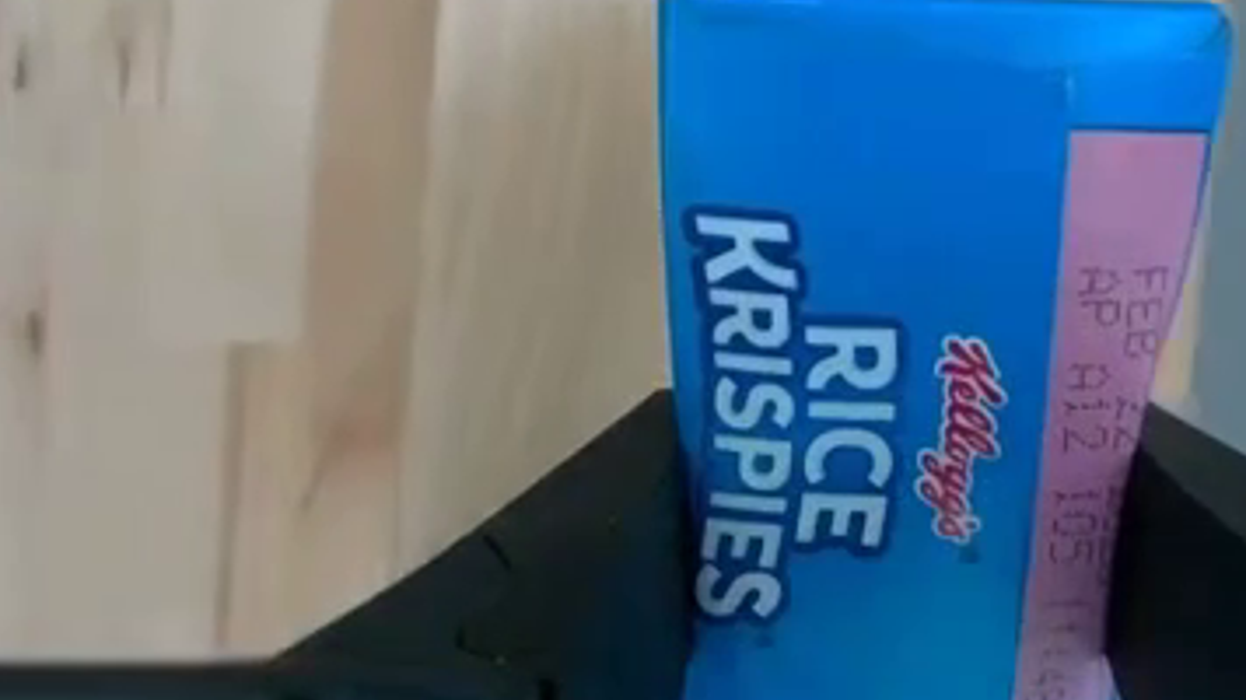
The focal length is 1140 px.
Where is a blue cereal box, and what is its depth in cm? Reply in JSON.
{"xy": [932, 327], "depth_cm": 8.8}
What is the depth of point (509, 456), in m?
0.236
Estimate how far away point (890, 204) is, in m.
0.085
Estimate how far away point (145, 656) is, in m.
0.346
